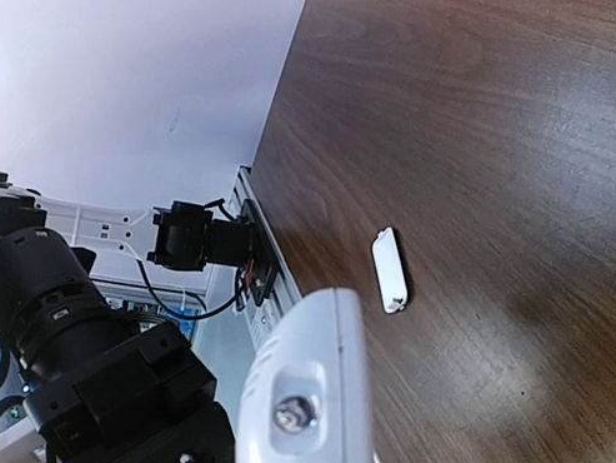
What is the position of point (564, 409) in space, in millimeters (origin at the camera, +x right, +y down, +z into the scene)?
(117, 80, 157)

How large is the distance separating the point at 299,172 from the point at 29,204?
1.074ft

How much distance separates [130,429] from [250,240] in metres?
0.45

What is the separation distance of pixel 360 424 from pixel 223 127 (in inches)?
27.40

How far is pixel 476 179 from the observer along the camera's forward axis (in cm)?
23.7

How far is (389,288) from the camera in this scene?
0.29 metres

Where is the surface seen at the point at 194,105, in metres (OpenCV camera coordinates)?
(-0.188, -0.210, 0.668)

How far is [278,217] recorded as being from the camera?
54.4cm

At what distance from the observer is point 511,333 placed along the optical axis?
0.20m

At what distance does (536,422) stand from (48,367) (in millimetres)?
218

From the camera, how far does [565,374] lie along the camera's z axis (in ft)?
0.53

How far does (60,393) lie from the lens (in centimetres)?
11.3

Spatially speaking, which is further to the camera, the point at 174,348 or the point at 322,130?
the point at 322,130

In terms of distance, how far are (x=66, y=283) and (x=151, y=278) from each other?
0.66m

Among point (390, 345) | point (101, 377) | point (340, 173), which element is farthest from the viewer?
point (340, 173)

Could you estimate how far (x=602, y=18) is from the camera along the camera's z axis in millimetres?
158

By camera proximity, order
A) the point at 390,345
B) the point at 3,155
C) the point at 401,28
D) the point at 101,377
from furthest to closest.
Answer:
the point at 3,155 > the point at 401,28 > the point at 390,345 > the point at 101,377

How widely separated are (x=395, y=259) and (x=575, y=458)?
18.1cm

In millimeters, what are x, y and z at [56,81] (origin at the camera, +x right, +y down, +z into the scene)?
(-411, -249, 585)

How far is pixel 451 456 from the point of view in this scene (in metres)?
0.21

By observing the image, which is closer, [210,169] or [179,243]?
[179,243]

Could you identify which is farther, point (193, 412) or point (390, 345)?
point (390, 345)

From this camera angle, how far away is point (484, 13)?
0.24 m
